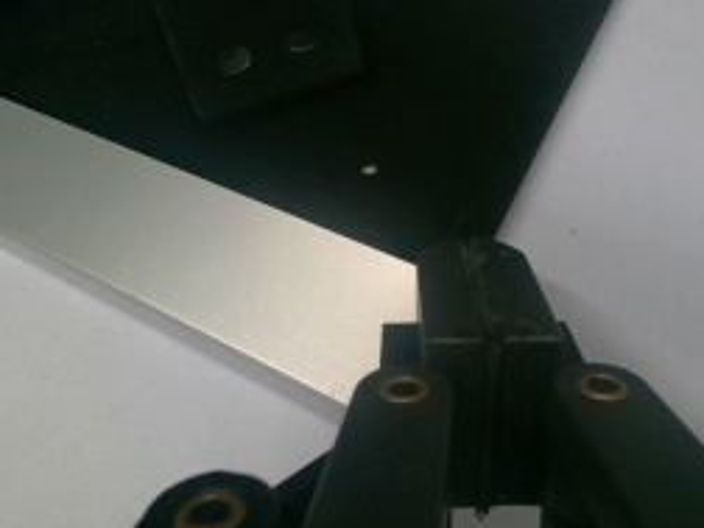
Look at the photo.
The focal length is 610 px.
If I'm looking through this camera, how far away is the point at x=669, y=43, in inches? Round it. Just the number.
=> 5
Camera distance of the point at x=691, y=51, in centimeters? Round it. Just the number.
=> 13
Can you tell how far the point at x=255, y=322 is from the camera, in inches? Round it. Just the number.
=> 5
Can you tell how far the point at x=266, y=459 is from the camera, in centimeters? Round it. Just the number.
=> 11
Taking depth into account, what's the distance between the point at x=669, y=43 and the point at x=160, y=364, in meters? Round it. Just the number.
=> 0.13
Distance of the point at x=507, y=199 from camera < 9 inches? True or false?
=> true
